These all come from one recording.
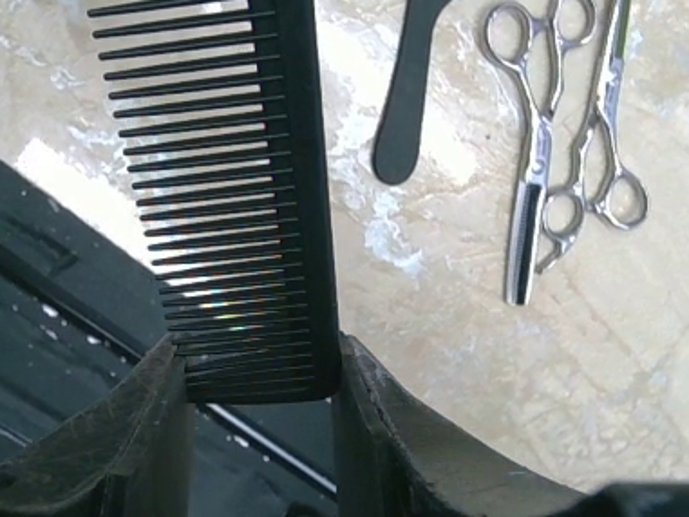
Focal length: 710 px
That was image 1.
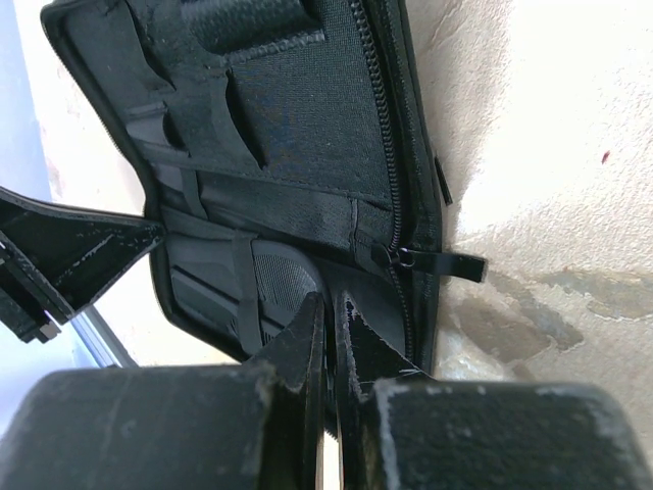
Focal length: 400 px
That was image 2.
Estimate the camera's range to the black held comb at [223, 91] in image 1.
About 11.5cm from the camera.
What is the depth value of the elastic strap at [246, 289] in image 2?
22.2cm.
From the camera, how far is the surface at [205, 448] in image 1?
Estimated at 34.8cm.
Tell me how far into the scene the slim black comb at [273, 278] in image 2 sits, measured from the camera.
Roughly 20.3cm.
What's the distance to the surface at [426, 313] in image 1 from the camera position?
Close to 36.1cm.
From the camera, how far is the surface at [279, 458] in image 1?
The depth is 36.2cm.
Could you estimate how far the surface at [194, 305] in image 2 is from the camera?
It's about 27.7cm away.
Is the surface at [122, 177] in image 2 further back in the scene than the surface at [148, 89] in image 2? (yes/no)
Yes
